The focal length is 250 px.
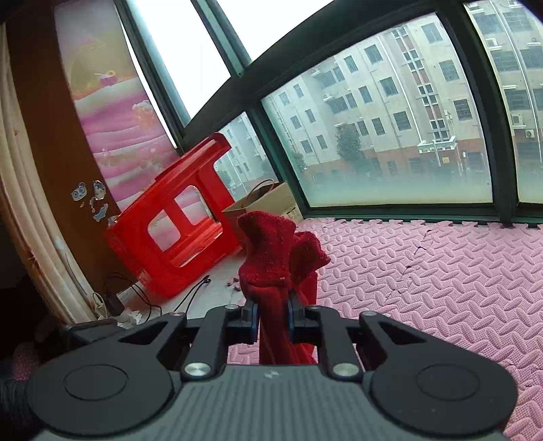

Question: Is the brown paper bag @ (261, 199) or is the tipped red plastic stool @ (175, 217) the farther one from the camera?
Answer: the tipped red plastic stool

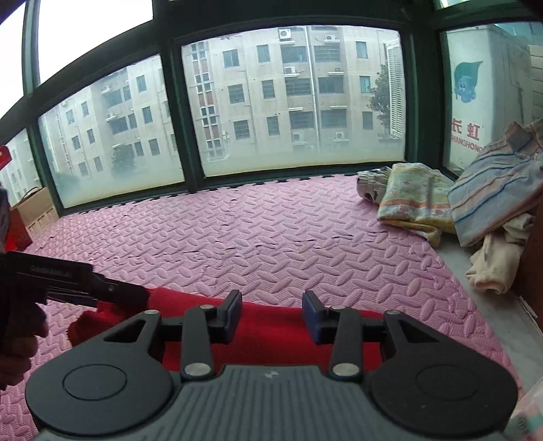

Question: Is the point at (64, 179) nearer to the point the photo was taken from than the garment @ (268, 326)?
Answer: no

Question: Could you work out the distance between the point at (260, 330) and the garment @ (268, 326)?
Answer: 7 millimetres

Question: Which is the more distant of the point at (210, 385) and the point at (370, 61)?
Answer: the point at (370, 61)

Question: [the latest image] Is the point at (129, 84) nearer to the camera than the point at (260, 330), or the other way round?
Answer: the point at (260, 330)

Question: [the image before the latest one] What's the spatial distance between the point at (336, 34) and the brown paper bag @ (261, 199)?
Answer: 463 millimetres

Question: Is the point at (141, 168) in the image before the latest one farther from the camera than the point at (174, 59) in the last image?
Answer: yes

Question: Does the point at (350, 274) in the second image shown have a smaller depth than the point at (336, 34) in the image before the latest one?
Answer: yes

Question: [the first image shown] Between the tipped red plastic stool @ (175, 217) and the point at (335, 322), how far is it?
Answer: 1033 millimetres

